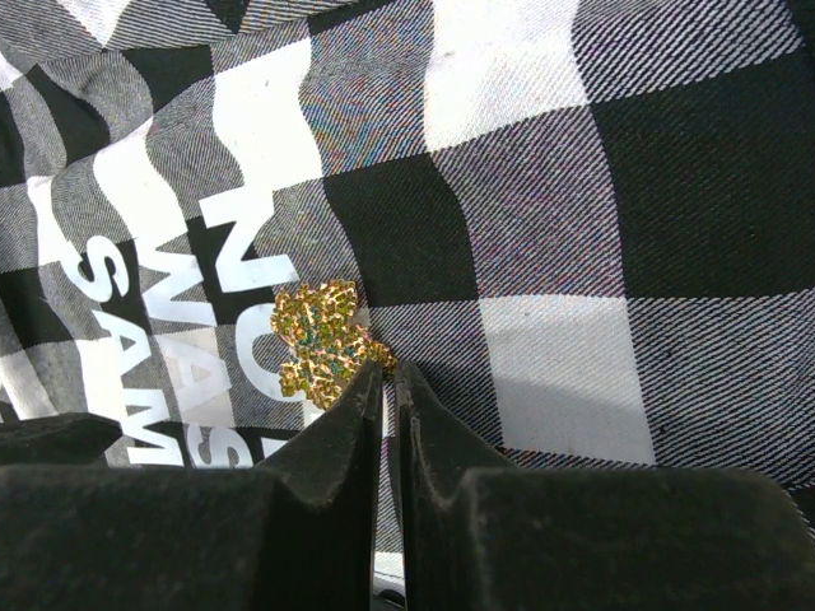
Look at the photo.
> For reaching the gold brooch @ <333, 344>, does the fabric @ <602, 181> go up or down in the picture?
down
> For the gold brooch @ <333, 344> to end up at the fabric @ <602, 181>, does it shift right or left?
right
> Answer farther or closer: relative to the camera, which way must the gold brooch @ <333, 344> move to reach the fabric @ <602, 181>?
closer
